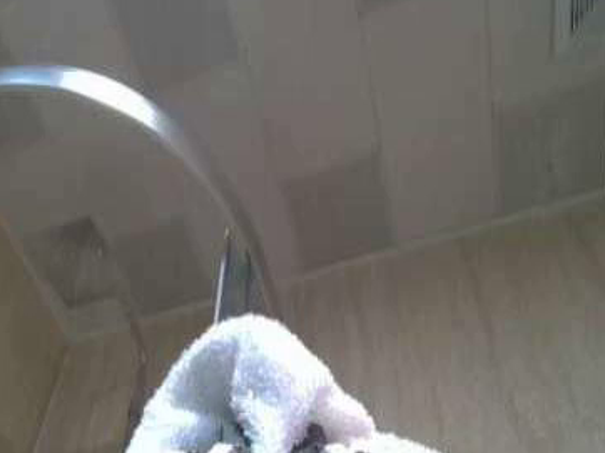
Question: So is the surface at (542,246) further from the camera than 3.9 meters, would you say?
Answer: No.

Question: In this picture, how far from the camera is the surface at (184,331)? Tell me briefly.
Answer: Estimated at 1.81 meters.

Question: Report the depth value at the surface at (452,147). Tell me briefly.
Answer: Depth: 1.66 meters.

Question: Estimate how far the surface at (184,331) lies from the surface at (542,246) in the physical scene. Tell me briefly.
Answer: Looks like 1.13 meters.

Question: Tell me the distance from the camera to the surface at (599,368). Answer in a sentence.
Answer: I'd estimate 1.41 meters.

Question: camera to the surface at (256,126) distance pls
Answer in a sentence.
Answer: I'd estimate 1.60 meters.

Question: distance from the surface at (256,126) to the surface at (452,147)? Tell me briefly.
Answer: About 0.58 meters, straight-line.

